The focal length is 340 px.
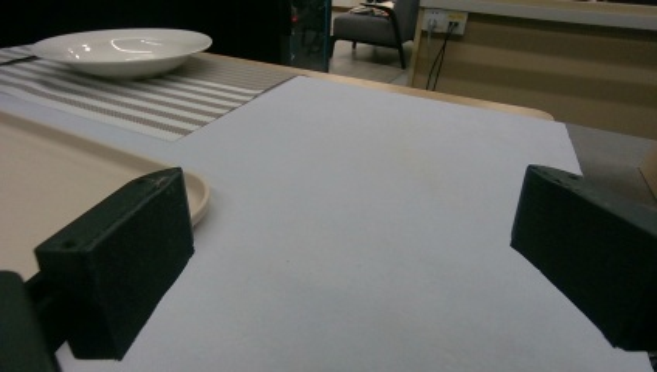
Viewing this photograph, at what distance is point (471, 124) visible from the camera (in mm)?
331

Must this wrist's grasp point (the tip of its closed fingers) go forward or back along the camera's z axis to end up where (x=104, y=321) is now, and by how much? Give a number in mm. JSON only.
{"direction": "back", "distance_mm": 51}

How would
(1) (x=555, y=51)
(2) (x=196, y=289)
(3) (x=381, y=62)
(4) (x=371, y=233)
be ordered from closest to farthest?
(2) (x=196, y=289) < (4) (x=371, y=233) < (1) (x=555, y=51) < (3) (x=381, y=62)

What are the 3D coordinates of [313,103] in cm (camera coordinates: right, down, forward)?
(-1.5, -9.3, 37.1)

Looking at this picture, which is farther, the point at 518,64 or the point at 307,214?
the point at 518,64

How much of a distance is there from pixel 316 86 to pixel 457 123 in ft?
0.58

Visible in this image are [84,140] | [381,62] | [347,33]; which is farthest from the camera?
[381,62]

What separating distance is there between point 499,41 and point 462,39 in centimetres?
13.1

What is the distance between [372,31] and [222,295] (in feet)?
9.02

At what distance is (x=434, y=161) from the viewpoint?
27.2 centimetres

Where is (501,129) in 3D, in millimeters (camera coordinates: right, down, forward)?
(168, -56, 323)

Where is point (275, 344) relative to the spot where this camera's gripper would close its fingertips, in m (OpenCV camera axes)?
(-0.031, 0.058, 0.029)

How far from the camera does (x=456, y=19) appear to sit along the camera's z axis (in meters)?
1.24

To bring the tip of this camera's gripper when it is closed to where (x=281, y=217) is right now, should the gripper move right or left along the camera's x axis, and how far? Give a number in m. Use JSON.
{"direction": "left", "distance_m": 0.038}

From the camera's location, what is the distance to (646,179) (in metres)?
1.45

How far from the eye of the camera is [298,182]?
0.24 m

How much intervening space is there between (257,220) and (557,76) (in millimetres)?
1390

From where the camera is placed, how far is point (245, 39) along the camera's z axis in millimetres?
1359

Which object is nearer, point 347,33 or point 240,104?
point 240,104

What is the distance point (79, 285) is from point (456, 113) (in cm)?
35.7

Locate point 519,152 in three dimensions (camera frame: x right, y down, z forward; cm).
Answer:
(16.5, -2.9, 28.7)

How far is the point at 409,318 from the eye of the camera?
0.15 meters

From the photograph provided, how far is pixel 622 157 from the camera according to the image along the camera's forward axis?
5.291 ft

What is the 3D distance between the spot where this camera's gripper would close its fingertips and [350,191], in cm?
12.4

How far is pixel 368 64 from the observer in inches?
115.72

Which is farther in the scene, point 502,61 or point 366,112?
point 502,61

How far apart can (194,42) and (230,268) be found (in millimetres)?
426
